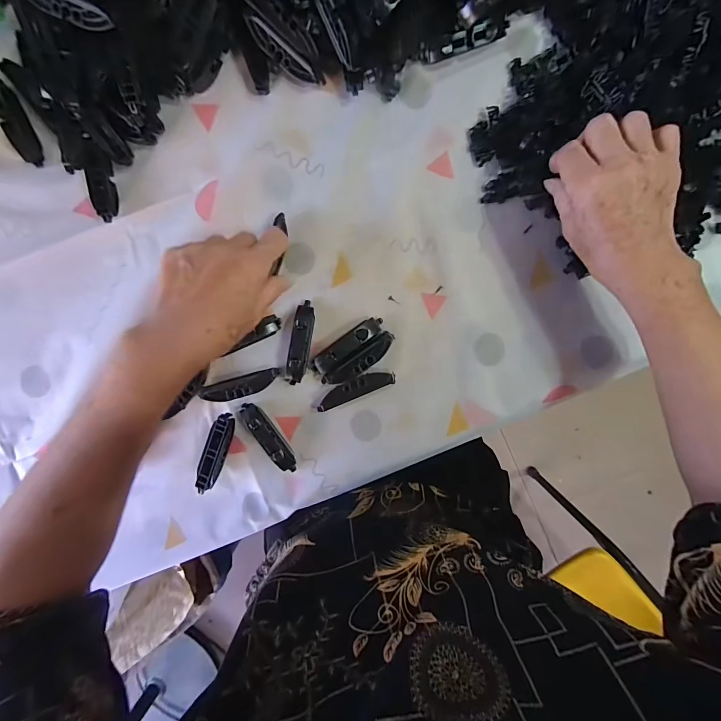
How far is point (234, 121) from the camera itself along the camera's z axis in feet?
1.209

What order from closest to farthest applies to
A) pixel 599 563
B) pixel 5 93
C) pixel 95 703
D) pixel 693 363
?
pixel 95 703 < pixel 693 363 < pixel 5 93 < pixel 599 563

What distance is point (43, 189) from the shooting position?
372 millimetres

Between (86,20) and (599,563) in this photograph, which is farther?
(599,563)

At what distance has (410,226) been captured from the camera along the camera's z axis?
0.370 metres

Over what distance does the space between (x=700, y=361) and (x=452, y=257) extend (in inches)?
8.49

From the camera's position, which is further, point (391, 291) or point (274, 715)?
point (391, 291)

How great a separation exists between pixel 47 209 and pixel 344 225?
0.956 ft

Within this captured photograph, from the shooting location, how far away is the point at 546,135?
0.350m

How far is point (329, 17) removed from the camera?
12.44 inches

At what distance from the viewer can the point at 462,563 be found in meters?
0.330

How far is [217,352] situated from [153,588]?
0.665 m

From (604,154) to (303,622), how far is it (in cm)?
43.2

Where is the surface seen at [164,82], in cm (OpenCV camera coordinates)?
(-17.8, -25.3, 34.7)

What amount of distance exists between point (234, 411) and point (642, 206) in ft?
1.285

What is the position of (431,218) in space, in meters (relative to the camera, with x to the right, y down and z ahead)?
(0.069, -0.138, 0.371)

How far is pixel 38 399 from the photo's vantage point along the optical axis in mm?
388

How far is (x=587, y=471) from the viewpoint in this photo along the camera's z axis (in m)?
0.943

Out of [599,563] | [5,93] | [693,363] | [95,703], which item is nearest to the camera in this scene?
[95,703]

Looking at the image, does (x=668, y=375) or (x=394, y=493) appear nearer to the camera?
(x=668, y=375)

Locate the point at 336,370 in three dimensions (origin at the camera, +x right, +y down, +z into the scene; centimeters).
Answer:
(-2.3, 1.0, 37.2)

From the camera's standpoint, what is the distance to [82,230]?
0.376 meters

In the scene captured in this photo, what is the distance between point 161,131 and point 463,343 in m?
0.358
